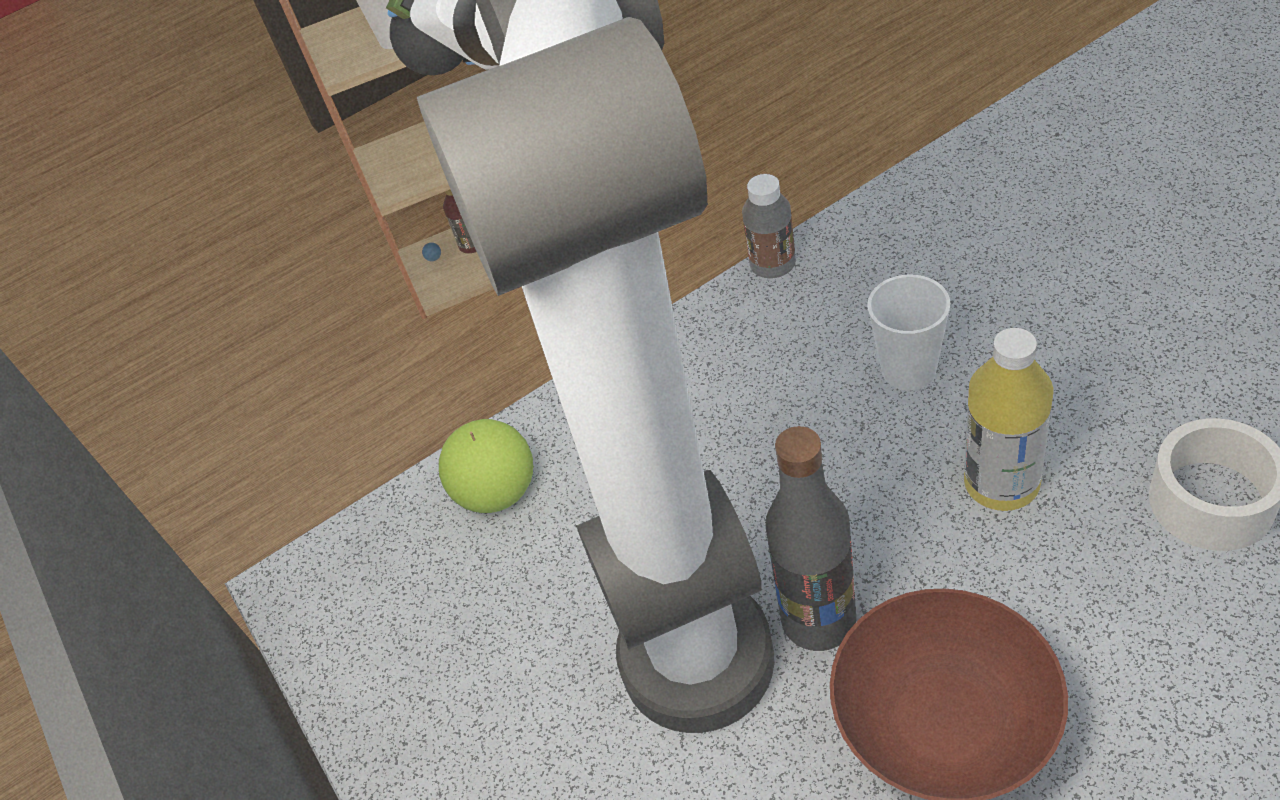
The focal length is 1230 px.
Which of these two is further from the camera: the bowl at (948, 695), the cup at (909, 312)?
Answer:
The more distant is the cup.
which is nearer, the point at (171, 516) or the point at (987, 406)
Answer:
Looks like the point at (987, 406).
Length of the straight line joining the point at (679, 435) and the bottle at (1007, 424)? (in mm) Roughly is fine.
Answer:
They're about 346mm apart.
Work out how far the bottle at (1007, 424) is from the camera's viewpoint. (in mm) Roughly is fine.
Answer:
That's 927mm.
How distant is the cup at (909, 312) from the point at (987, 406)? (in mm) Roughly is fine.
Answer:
~197mm
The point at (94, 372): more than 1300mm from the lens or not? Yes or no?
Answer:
Yes
